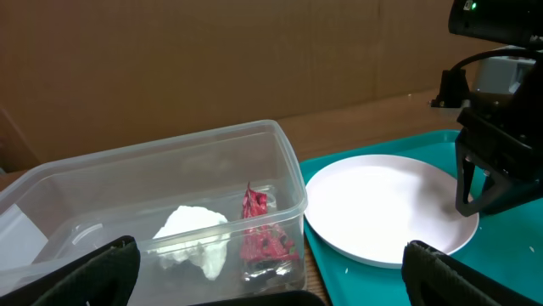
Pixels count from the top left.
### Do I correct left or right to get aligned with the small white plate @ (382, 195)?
The small white plate? right.

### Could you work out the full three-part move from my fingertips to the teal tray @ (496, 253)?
The move is 8.4 inches right, 5.0 inches down and 4.8 inches forward.

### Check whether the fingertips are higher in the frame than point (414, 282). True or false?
True.

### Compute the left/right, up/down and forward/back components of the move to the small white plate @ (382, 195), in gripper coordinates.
Using the gripper's own axes, the move from the fingertips to the small white plate @ (382, 195) is 5.5 inches right, 5.0 inches down and 8.5 inches forward.

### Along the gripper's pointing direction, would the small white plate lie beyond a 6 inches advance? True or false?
true

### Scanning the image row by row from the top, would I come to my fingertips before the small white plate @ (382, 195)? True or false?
False.

